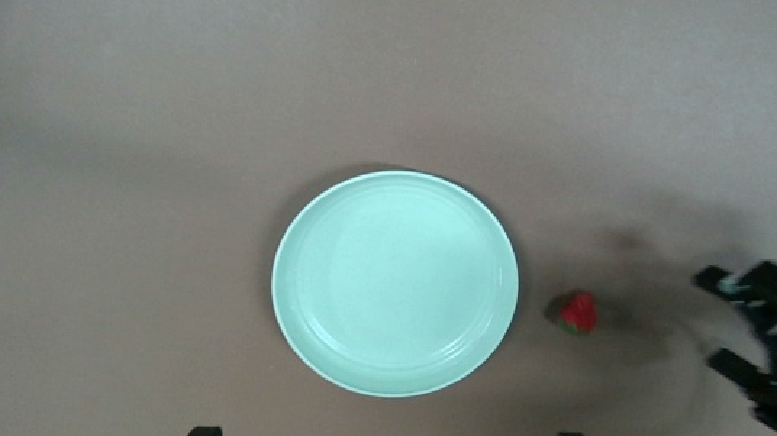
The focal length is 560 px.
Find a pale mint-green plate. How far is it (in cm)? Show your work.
Pixel: (396, 265)
Opposite edges: (271, 283), (518, 283)
Apparent span = 518 - 271 = 247 px
Physical span ≈ 19.9 cm
Depth = focal length × physical span / apparent span = 560 × 19.9 / 247 = 45.1 cm
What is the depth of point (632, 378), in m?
0.528
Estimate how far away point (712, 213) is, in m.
0.479
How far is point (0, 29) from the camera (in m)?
0.399
